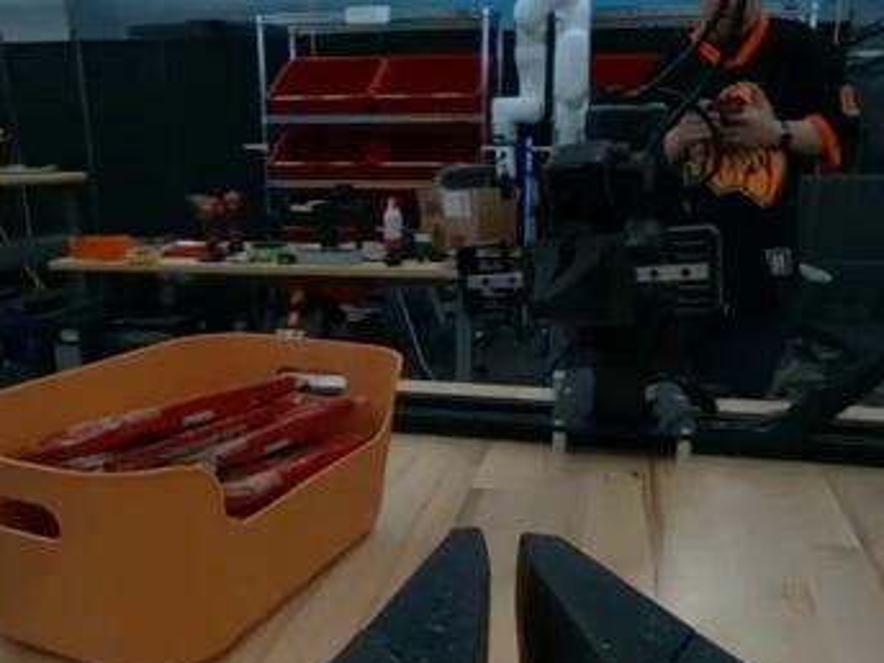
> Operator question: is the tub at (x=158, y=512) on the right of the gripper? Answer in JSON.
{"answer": false}
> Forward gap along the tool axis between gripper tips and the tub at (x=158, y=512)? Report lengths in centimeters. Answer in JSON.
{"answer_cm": 25.2}
